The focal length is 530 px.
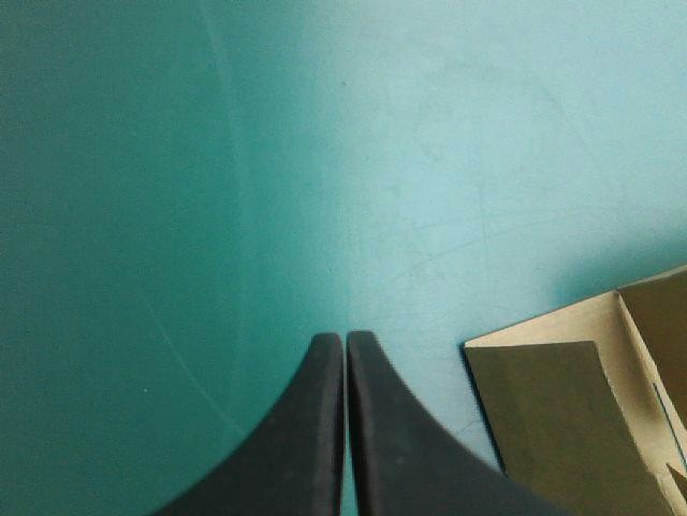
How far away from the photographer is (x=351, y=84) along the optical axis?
35.7 centimetres

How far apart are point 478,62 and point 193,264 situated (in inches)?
9.13

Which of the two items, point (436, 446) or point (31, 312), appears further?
point (31, 312)

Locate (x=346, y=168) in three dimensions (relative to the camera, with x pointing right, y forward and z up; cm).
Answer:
(0.4, 34.7, 4.2)

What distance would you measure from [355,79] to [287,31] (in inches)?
2.30

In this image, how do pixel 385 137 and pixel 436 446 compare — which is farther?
pixel 385 137

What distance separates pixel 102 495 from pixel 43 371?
8.1cm

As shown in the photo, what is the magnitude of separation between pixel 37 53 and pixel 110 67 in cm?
4.9

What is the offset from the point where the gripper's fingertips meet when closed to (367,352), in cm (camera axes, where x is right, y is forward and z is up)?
(0.4, -1.5, 0.8)

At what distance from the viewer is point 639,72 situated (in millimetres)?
362

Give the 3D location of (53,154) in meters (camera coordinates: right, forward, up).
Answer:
(-0.185, 0.346, 0.050)

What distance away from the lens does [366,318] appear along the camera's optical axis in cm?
33.1

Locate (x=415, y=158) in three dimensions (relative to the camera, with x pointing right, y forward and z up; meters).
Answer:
(0.050, 0.349, 0.048)

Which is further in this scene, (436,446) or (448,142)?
(448,142)

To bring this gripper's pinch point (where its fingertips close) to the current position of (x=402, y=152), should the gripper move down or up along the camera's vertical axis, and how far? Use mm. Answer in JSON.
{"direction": "up", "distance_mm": 84}

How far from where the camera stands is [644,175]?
0.349 metres

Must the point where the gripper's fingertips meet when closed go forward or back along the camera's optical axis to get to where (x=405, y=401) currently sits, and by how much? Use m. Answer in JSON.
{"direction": "back", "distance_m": 0.034}

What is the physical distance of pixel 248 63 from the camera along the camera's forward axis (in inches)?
14.22

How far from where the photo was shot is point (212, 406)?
0.321 meters

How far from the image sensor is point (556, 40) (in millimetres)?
366

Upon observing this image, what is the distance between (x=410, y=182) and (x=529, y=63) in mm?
117

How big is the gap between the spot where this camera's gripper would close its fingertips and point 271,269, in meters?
0.222

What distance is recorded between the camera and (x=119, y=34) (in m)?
0.362

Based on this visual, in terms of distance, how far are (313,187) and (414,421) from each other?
27.3 cm

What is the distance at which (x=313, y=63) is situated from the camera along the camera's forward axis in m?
0.360
